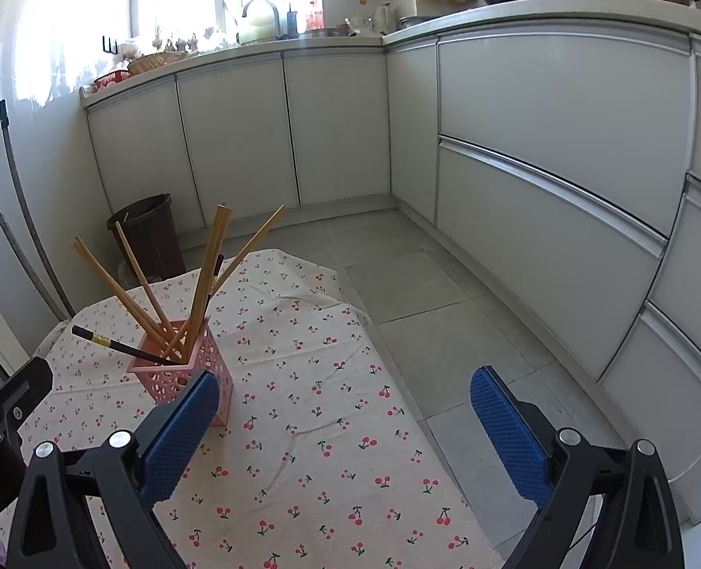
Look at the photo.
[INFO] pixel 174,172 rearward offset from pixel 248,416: 0.715 m
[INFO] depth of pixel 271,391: 0.341 m
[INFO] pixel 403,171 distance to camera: 1.192 m
